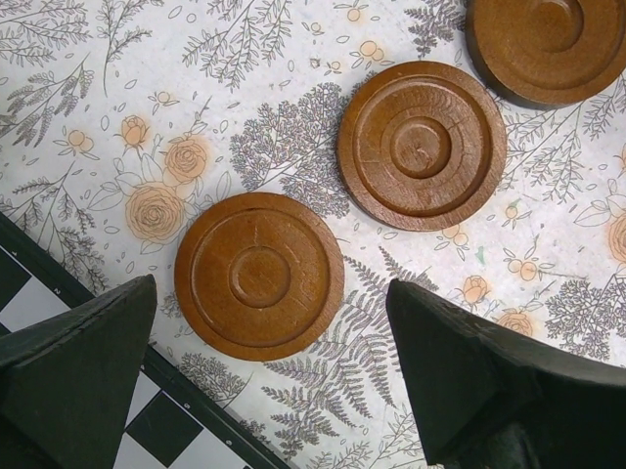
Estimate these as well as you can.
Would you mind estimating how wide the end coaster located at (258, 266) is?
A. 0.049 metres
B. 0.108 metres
B.
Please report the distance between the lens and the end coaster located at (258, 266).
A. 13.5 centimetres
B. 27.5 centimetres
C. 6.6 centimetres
B.
